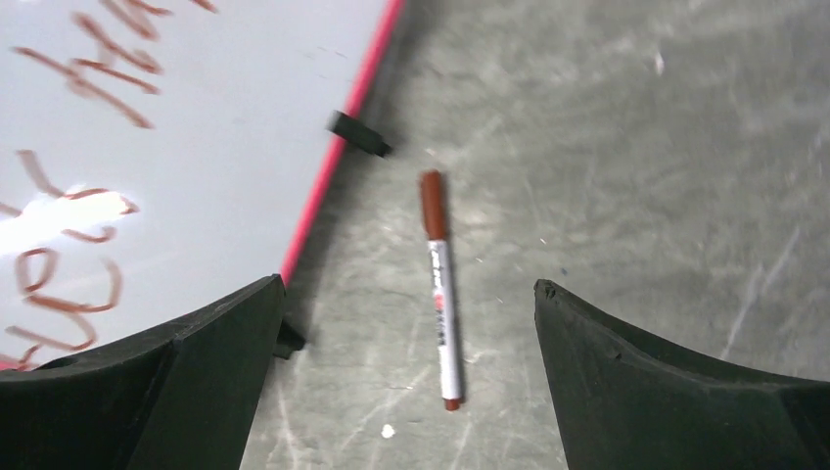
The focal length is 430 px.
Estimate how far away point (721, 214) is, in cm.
20.1
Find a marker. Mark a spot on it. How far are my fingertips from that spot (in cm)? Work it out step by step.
Where the fingertips would meet: pixel (406, 286), depth ≈ 14.9 cm
Marker: pixel (431, 178), depth ≈ 25.4 cm
Forward = object depth - fingertip depth = 25.4 - 14.9 = 10.5 cm
Right of the fingertips ≈ 1.1 cm
Down from the fingertips ≈ -5.1 cm
Total distance = sqrt(forward^2 + right^2 + down^2) = sqrt(10.5^2 + 1.1^2 + (-5.1)^2) = 11.7 cm
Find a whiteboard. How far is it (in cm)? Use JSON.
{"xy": [171, 97], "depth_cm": 24.3}
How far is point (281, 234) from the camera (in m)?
0.269
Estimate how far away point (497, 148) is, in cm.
24.6
